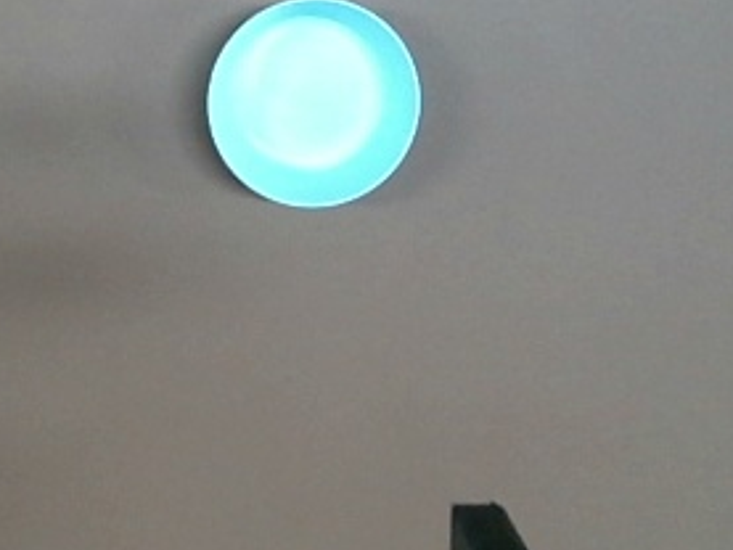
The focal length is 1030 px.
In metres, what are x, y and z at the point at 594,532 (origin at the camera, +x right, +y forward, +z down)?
(0.146, 0.726, 0.167)

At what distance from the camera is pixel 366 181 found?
1.956ft

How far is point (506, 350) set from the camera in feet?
2.225

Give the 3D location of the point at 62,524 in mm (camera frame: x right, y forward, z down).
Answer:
(-199, 671, 164)

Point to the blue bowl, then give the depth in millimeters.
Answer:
(316,99), 604 millimeters

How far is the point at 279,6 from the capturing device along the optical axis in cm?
55.4

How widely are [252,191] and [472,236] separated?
0.139m

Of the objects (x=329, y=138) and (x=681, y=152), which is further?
(x=681, y=152)

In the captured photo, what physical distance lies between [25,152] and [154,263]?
0.344 feet

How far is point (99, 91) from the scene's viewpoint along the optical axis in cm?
59.1

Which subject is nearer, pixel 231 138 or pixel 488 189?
pixel 231 138

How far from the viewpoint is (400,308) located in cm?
66.0

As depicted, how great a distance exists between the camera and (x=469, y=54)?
61.8cm

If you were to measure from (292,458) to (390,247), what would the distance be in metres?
0.153

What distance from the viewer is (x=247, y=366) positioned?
0.657 metres

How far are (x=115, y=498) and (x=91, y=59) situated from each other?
0.286 m

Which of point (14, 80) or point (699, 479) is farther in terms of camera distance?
point (699, 479)

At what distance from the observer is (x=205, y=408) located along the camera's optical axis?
66.1cm
